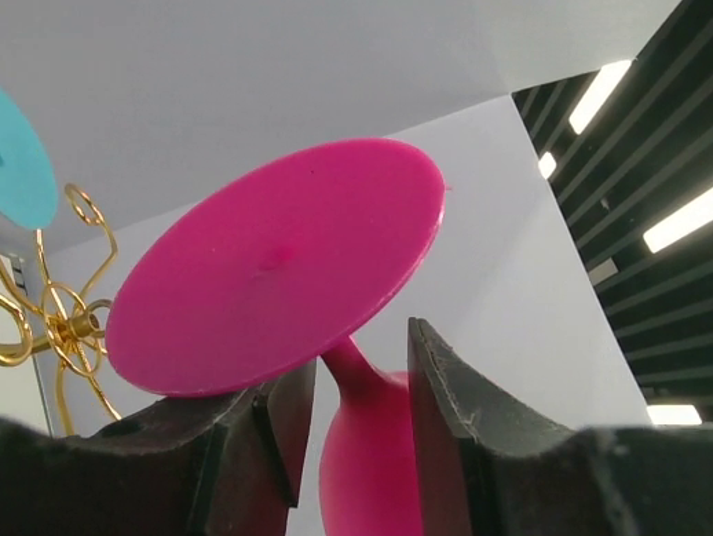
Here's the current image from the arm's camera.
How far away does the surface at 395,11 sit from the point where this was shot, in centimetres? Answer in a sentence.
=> Measured from the camera, the surface at 395,11 is 70 centimetres away.
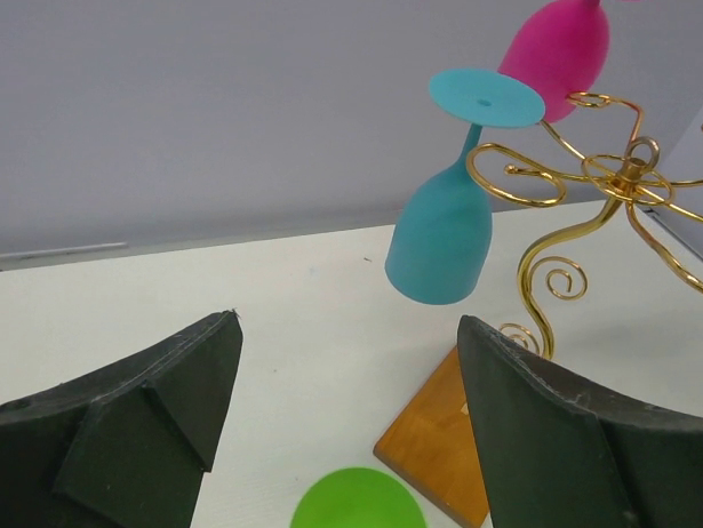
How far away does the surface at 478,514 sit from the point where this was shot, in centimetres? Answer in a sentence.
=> Measured from the camera, the surface at 478,514 is 40 centimetres away.
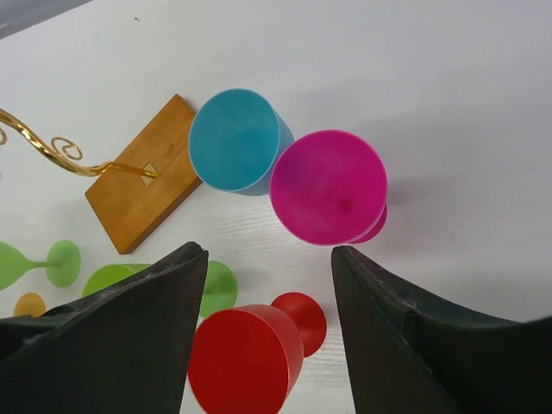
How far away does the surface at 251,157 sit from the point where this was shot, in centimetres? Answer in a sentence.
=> Measured from the camera, the surface at 251,157 is 34 centimetres away.
